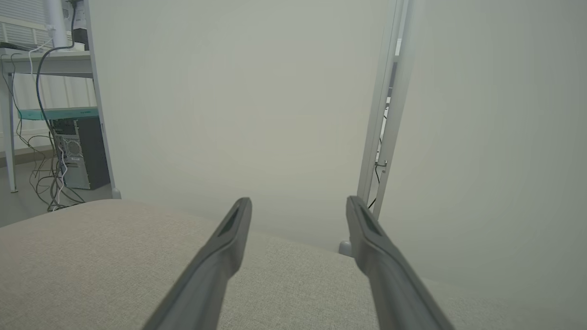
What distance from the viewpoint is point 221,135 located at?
0.754 metres

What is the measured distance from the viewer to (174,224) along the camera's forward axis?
509 mm

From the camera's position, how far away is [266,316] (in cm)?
28.7

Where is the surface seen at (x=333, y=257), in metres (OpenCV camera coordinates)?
(0.074, 0.174, 0.440)

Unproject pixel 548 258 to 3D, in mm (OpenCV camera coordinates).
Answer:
(596, 220, 517)

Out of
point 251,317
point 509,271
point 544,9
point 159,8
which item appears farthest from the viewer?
point 159,8

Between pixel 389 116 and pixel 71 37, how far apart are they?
1189mm

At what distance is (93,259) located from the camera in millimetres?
371

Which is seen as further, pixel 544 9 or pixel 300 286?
pixel 544 9

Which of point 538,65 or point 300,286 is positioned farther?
point 538,65

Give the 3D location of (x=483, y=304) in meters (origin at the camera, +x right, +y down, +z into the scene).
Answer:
(0.290, 0.212, 0.345)

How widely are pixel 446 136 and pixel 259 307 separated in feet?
1.789

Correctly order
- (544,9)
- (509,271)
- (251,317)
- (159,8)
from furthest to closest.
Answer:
(159,8) → (509,271) → (544,9) → (251,317)

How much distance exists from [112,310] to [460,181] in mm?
702

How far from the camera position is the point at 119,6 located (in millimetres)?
722

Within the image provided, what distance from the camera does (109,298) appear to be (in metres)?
0.296

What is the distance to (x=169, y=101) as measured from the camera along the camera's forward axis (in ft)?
2.529

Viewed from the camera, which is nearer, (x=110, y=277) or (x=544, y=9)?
(x=110, y=277)

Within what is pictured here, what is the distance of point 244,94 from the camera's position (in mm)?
696

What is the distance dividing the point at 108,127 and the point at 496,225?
50.21 inches

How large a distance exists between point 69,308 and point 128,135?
734 millimetres

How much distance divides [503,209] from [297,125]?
550mm

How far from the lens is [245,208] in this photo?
0.104 m
